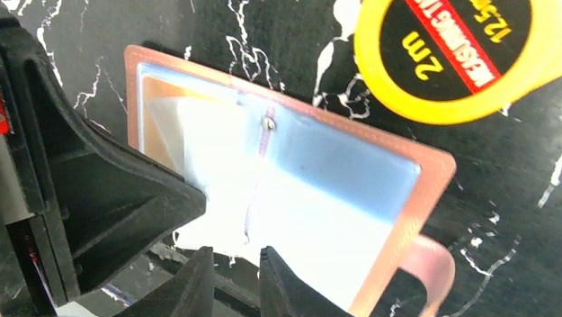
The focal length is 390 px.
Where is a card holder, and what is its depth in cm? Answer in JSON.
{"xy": [322, 187], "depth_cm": 18.1}
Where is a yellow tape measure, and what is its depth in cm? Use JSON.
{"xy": [462, 45], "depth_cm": 11.4}
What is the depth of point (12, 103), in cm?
10.2
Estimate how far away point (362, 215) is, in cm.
17.7
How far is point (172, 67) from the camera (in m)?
0.192
